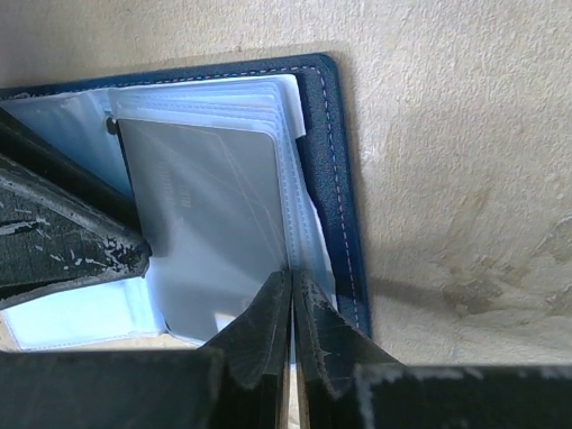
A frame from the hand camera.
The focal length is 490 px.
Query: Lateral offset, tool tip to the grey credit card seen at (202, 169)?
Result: 0.028 metres to the left to line up with the grey credit card seen at (202, 169).
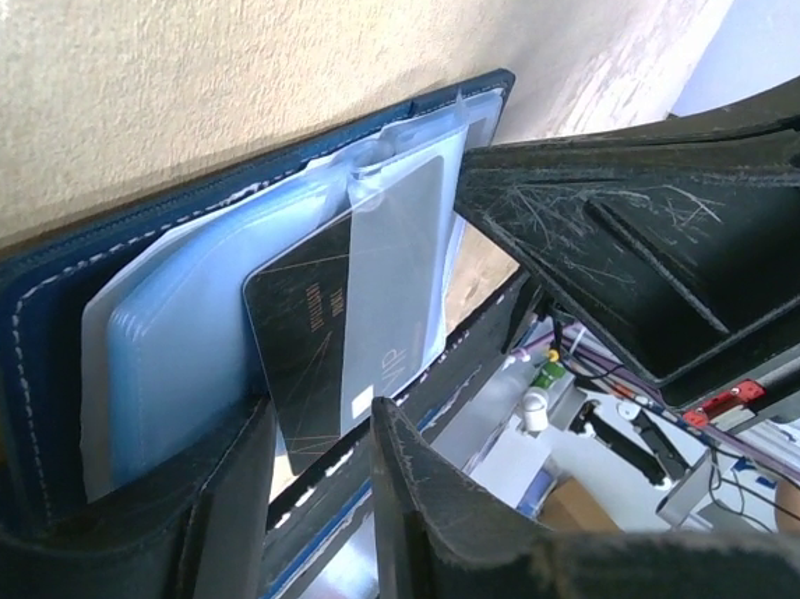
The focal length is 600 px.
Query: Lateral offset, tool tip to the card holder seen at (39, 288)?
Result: 0.032 metres to the left to line up with the card holder seen at (39, 288).
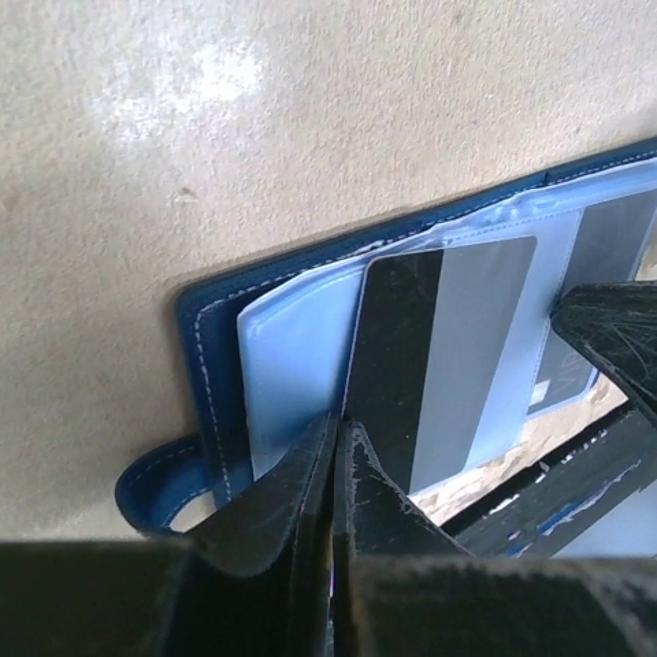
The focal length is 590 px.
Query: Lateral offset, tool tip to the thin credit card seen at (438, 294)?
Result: 0.025 metres to the right to line up with the thin credit card seen at (438, 294).
